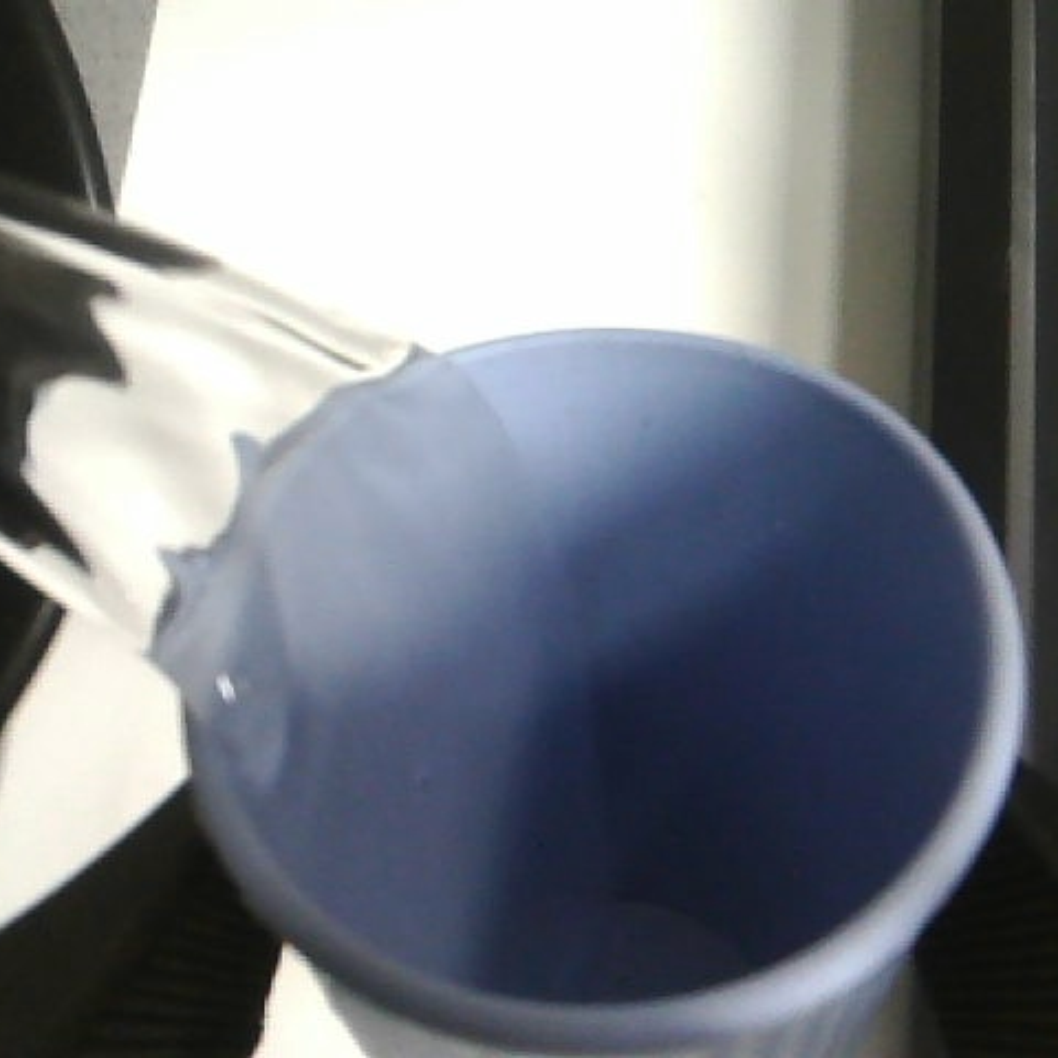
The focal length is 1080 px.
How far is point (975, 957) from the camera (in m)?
0.091
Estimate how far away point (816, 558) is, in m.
0.115
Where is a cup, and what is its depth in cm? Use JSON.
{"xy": [622, 765], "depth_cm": 14.5}
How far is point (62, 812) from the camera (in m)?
0.384
